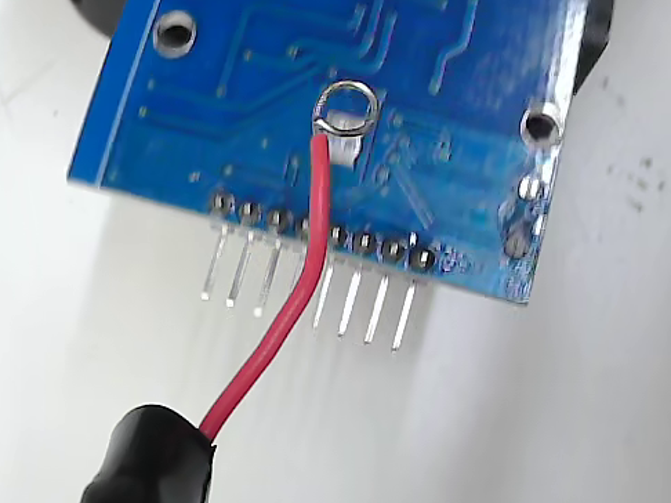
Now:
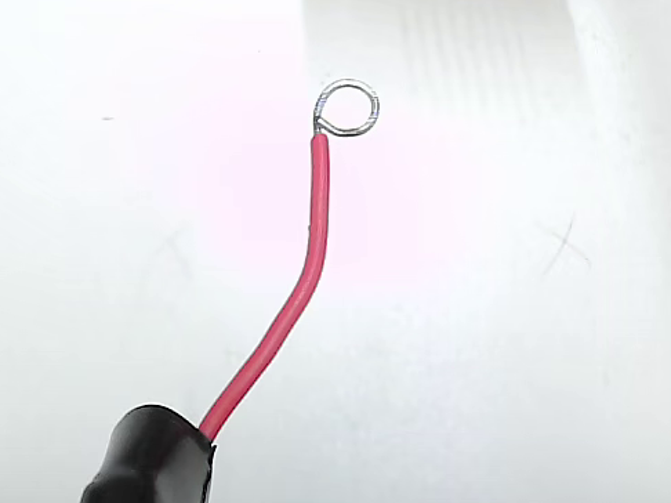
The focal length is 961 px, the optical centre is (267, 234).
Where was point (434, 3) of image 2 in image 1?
[252, 279]
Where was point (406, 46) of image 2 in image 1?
[197, 335]
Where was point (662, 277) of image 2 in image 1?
out of view
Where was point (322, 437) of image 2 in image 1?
out of view
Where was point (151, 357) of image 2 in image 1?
out of view
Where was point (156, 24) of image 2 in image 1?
out of view
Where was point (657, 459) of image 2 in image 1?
out of view
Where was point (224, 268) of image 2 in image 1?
out of view
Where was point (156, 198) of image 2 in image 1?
out of view
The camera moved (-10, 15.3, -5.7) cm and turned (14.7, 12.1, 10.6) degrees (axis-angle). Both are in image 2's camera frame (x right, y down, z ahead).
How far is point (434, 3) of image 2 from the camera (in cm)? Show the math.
Match in image 1: (252, 279)
Lens distortion: too large to triangulate
Depth ≈ 29.1 cm
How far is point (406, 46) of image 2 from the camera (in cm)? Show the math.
Match in image 1: (197, 335)
Lens distortion: small
Corrected for the turn = (197, 335) rotated by (-14.7, -12.1, -10.6) degrees = (22, 639)
Disparity in y = 639 − 46 = 593 px
Pixels from centre = 639 − 234 = 405 px
Depth = (focal length × move down − pixels from centre × move ahead) ÷ disparity = (961 × 15.3 − 405 × (-5.7)) ÷ 593 = (14703.3 − (-2308.5)) ÷ 593 = 17011.8 ÷ 593 = 28.7 cm
